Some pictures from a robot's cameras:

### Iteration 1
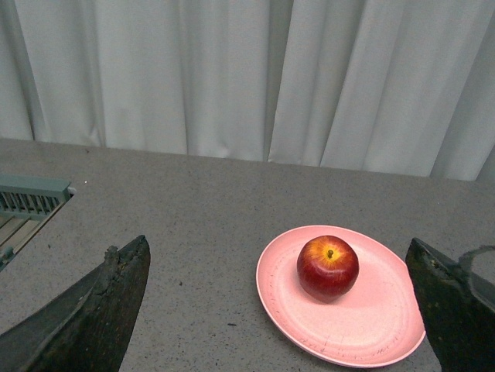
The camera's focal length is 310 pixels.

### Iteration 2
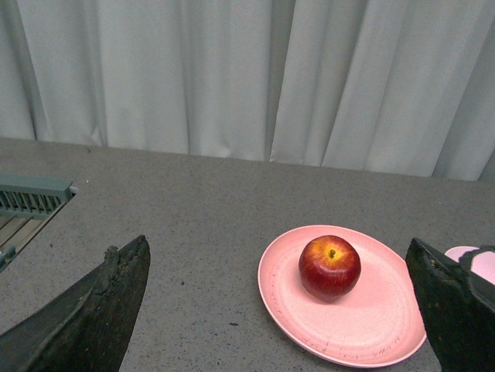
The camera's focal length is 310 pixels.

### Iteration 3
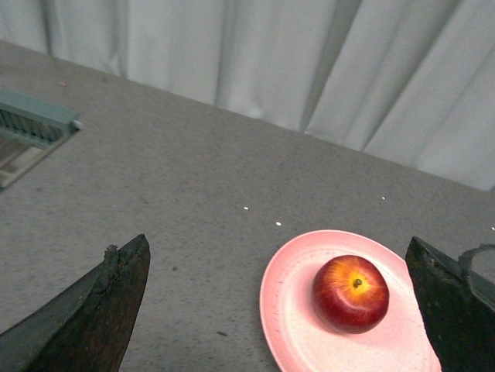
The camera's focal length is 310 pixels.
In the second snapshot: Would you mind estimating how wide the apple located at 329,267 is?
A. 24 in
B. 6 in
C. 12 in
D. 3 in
D. 3 in
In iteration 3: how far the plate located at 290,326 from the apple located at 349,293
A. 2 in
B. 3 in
B. 3 in
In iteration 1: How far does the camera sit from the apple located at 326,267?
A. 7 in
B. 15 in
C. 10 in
B. 15 in
